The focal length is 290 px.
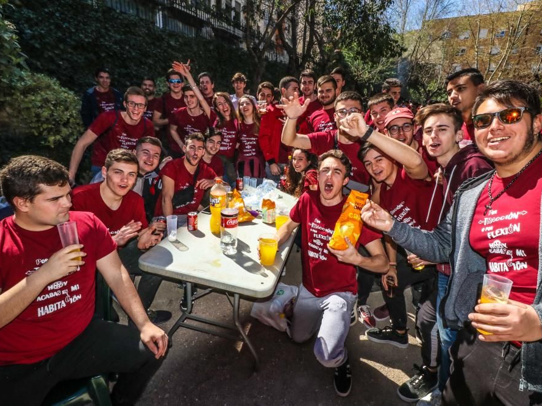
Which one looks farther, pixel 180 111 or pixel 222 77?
pixel 222 77

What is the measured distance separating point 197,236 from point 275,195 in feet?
4.70

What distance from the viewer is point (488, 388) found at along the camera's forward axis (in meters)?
1.57

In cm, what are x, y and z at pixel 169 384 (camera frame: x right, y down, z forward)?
(-88, 159, 258)

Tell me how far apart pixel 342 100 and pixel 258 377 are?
3279 mm

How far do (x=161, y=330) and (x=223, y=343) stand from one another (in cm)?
112

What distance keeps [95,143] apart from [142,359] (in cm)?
362

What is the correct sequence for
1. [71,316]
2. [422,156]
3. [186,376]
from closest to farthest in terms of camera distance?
1. [71,316]
2. [186,376]
3. [422,156]

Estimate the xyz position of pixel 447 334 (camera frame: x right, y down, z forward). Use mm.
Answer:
(1343, 999, 2186)

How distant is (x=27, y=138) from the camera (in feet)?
18.7

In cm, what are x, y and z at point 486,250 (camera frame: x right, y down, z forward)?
(124, 27, 164)

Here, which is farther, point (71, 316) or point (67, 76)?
point (67, 76)

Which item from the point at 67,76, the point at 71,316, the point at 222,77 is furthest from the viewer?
the point at 222,77

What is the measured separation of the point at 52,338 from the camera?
6.17ft

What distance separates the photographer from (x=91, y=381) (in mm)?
1879

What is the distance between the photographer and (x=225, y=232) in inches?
105

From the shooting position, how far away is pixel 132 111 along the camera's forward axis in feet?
14.3

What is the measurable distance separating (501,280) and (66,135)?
692 centimetres

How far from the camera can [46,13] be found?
269 inches

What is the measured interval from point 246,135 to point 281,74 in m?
15.0

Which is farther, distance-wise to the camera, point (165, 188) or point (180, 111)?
point (180, 111)

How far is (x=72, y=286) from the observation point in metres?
1.98

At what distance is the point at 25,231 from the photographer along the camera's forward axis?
1.88 m
